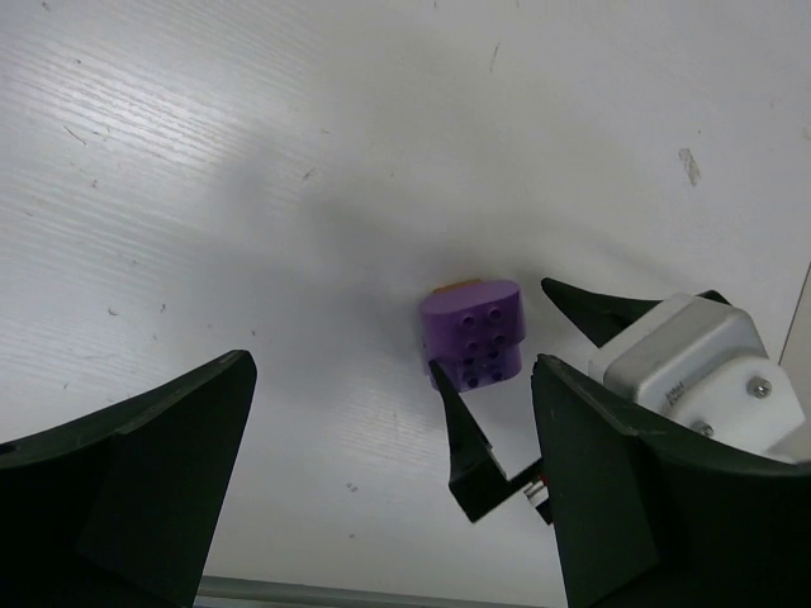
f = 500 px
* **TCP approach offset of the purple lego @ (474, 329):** 0.088 m
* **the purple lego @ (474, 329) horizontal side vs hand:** Right
